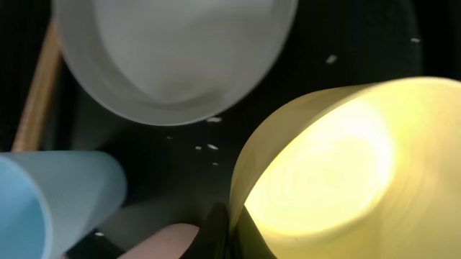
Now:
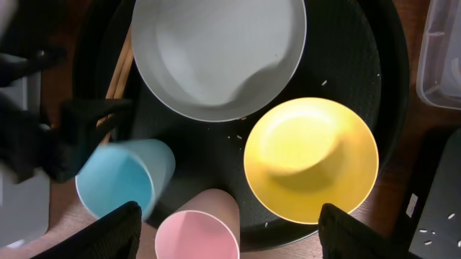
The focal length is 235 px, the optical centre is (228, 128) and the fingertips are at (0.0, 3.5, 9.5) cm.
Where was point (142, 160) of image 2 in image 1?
[35, 179]
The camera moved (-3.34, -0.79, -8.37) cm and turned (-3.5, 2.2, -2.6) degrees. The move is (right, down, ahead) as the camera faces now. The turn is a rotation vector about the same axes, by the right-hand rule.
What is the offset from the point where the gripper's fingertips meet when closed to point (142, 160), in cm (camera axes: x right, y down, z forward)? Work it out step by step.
In image 1: (35, 179)
Lens distortion: small
With the camera's turn undone = (35, 179) rotated by (3.5, -2.2, 2.6) degrees = (20, 156)
Shift in x = 20 - 142 = -122 px
Pixels from centre = 20 - 228 = -208 px
Depth = (focal length * move right - pixels from centre * move ahead) / shift = (235 * (-3.34) - (-208) * (-8.37)) / (-122) = (-784.9 - 1740.96) / (-122) = -2525.86 / (-122) = 20.7 cm
Right of the camera = (x - centre x) * depth / focal length = (142 - 228) * 20.7 / 235 = -7.6 cm
Down from the camera = (y - centre y) * depth / focal length = (160 - 128) * 20.7 / 235 = 2.8 cm
From the fingertips = (right, down, depth) - fingertips = (-7.6, 2.8, 20.7) - (0.0, 3.5, 9.5) = (-7.6, -0.7, 11.2) cm
Would the fingertips close on that exact spot? no
